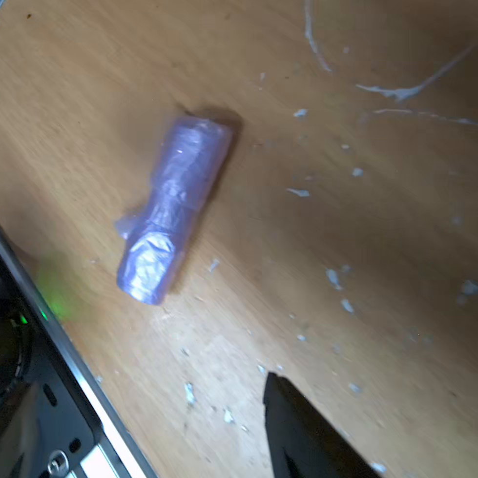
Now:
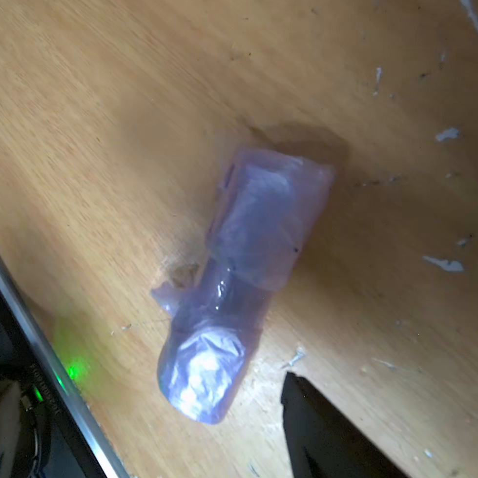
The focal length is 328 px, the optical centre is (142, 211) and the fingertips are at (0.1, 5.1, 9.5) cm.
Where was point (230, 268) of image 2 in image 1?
[165, 194]
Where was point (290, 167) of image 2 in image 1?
[201, 125]
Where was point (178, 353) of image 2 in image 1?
[129, 254]
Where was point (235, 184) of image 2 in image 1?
[169, 139]
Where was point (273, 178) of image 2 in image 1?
[191, 132]
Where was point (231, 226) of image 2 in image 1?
[166, 166]
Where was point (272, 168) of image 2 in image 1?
[190, 126]
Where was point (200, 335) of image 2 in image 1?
[145, 239]
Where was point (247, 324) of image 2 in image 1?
[176, 231]
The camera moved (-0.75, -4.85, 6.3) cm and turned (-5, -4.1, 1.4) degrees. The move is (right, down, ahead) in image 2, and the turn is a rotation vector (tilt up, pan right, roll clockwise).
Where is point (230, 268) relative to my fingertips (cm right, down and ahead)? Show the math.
In image 1: (165, 194)
Lens distortion: small
With the camera's turn undone = (165, 194) rotated by (5, 4.1, -1.4) degrees = (188, 164)
Parallax in y = 164 − 268 = -104 px
Pixels from centre = 164 − 211 = -47 px
Depth = (focal length × move down − pixels from centre × move ahead) ÷ parallax = (328 × (-4.85) − (-47) × 6.3) ÷ (-104) = (-1590.8 − (-296.1)) ÷ (-104) = -1294.7 ÷ (-104) = 12.4 cm
Right of the camera ≈ 3.3 cm
Down from the camera ≈ 2.0 cm
Offset = (right, down, depth) − fingertips = (3.3, 2.0, 12.4) − (0.1, 5.1, 9.5) = (3.2, -3.1, 2.9) cm
Would closing now pinch that exact spot? no
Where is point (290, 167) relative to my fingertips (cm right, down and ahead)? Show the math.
In image 1: (201, 125)
Lens distortion: small, but non-square pixels can throw off triangulation
Depth by eye ≈ 12.9 cm
Right of the camera = (x − centre x) × depth ÷ focal length = (290 − 142) × 12.9 ÷ 328 = 5.8 cm
Down from the camera = (y − centre y) × depth ÷ focal length = (167 − 211) × 12.9 ÷ 328 = -1.7 cm
Offset = (right, down, depth) − fingertips = (5.8, -1.7, 12.9) − (0.1, 5.1, 9.5) = (5.7, -6.8, 3.4) cm
Would closing now pinch that exact spot? no
